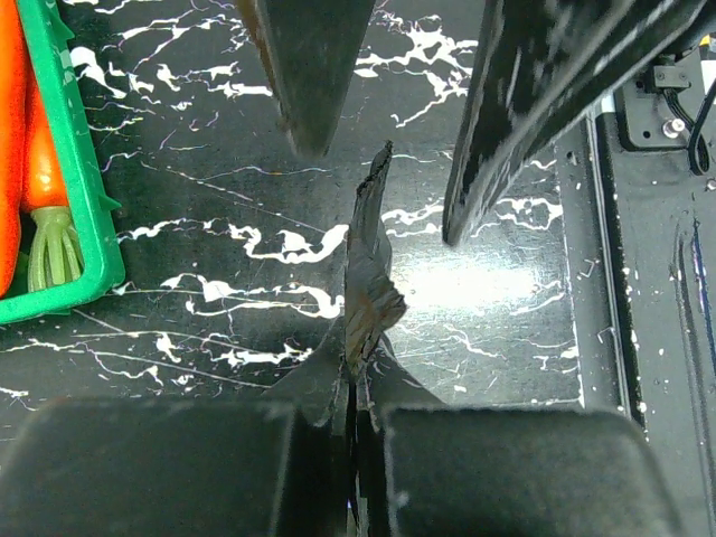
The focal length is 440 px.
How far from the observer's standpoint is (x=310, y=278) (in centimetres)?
30.3

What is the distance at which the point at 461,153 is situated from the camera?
9.6 cm

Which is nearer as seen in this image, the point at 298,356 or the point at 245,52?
the point at 298,356

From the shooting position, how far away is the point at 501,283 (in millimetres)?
316

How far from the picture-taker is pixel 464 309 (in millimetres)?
311

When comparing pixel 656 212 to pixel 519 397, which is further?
pixel 656 212

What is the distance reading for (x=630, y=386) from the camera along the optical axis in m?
0.320

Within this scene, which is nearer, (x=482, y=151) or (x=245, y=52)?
(x=482, y=151)

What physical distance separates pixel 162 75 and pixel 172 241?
12.1 centimetres

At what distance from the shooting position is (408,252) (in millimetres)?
312

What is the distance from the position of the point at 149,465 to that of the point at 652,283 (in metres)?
0.374

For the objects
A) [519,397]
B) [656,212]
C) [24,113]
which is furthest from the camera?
[656,212]

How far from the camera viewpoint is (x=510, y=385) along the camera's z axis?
308 millimetres

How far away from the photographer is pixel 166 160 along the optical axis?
0.303 metres

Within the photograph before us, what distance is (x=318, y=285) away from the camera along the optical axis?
303 millimetres

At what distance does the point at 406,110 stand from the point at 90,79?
0.227 metres

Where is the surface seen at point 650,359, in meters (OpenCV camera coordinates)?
(0.215, 0.064, 0.318)

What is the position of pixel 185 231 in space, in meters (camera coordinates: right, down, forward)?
(-0.120, -0.029, 0.299)

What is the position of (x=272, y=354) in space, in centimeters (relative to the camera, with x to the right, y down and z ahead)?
(-5.9, 5.5, 29.5)

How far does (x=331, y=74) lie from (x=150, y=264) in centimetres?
21.6

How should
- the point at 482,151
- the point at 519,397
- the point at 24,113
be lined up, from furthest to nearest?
the point at 519,397
the point at 24,113
the point at 482,151

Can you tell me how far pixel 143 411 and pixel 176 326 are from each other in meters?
0.272

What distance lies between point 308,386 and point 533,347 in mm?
266
